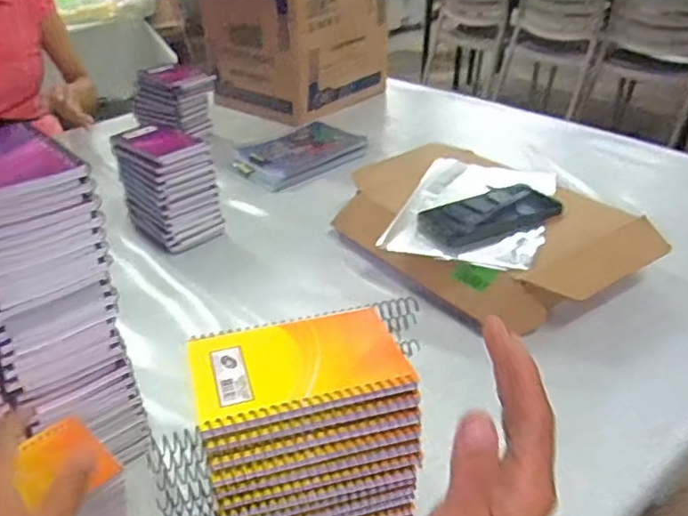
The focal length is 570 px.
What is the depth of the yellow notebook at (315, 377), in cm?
35.6
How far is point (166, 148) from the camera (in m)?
0.800
